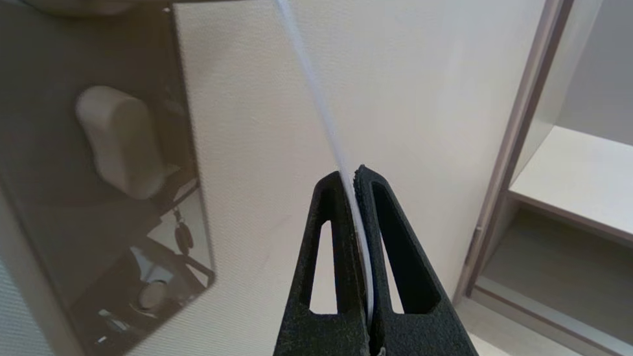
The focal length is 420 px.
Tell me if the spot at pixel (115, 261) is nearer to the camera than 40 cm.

yes

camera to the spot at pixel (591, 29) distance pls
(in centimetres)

126

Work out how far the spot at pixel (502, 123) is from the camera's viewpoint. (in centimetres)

86

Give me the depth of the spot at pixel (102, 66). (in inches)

6

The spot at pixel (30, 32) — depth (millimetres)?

133

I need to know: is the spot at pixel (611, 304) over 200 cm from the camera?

no

